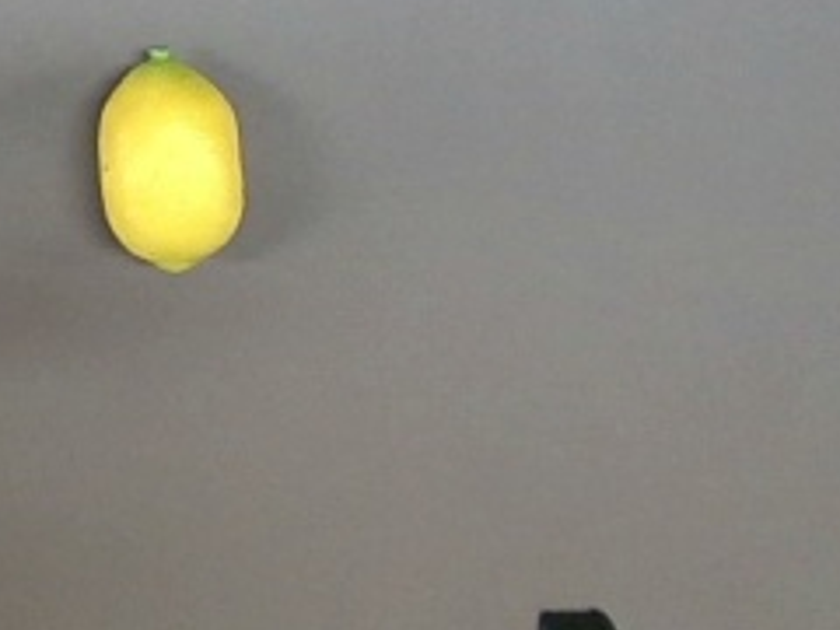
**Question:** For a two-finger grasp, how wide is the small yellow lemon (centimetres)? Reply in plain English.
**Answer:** roughly 6.1cm

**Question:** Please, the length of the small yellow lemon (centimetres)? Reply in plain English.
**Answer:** Looks like 9.3cm.

